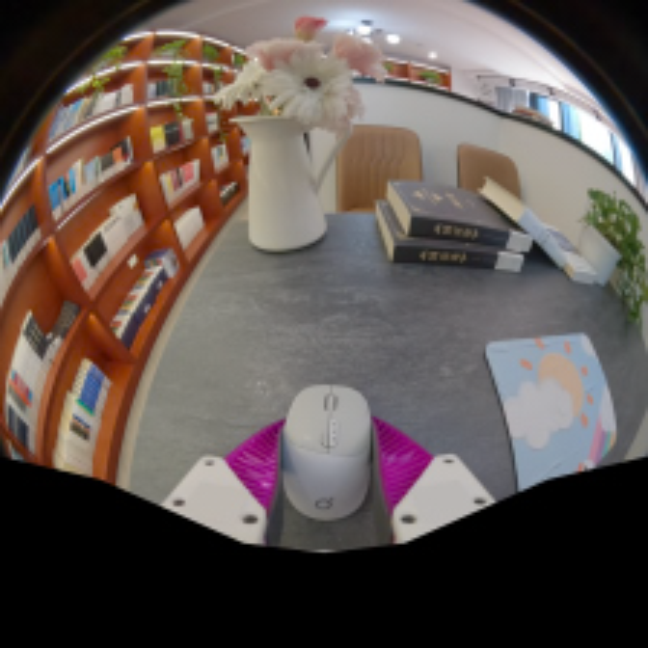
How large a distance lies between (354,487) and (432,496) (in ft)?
0.210

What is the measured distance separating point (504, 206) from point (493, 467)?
1.316 feet

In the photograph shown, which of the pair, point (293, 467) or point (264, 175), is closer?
point (293, 467)

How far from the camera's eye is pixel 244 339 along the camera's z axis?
0.259m

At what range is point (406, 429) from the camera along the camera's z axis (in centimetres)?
18.7

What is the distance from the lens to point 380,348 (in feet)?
0.799

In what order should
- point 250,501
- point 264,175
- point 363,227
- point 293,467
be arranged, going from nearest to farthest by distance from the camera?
point 250,501 < point 293,467 < point 264,175 < point 363,227

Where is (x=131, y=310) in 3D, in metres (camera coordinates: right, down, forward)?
(-1.118, -0.071, 1.143)

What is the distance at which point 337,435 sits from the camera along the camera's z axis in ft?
0.411

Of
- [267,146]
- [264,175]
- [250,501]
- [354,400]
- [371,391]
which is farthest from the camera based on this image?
[264,175]

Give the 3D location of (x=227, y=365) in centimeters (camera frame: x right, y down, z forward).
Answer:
(-9.7, 4.2, 23.7)

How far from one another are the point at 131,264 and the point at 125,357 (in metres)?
0.663

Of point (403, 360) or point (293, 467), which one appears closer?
point (293, 467)

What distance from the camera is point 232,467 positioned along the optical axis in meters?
0.093

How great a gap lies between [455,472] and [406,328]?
19.0 cm

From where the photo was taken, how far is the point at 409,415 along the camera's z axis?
19.5 cm

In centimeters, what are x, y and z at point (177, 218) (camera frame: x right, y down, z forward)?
(-124.3, -88.8, 174.1)

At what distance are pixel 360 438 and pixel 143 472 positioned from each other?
20.9 cm

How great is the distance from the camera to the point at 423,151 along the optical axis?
40.49 inches

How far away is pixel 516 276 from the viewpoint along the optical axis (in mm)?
317

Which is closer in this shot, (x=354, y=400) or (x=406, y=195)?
(x=354, y=400)

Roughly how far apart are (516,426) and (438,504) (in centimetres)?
17.8

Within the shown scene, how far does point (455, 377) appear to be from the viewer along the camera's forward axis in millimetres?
215
